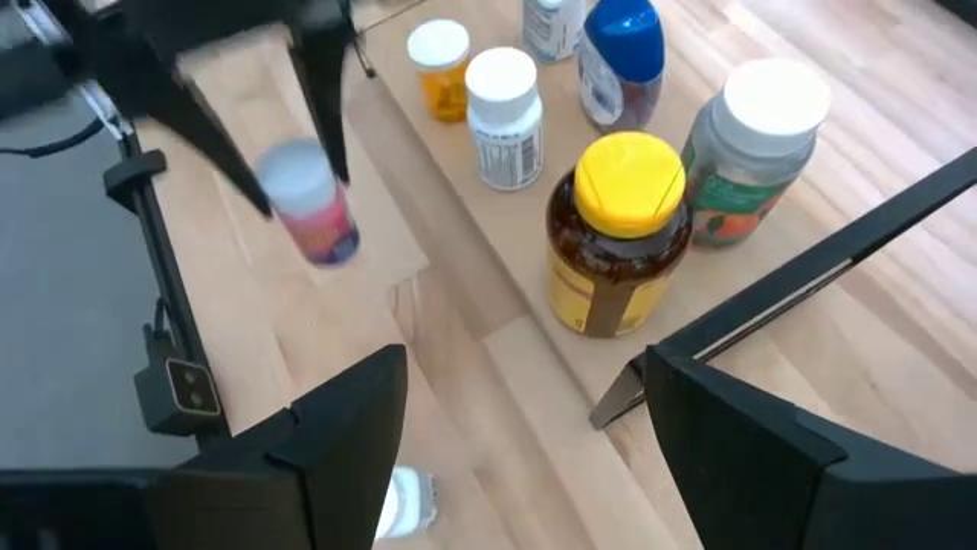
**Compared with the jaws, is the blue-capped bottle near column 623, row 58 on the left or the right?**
Right.

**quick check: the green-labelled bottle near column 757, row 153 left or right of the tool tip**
Right.

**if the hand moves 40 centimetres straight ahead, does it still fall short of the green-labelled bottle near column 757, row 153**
No.

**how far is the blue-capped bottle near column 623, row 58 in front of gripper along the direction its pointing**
Roughly 248 millimetres.

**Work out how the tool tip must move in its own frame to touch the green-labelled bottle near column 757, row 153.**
127 millimetres to the right / 28 millimetres up / 162 millimetres forward.

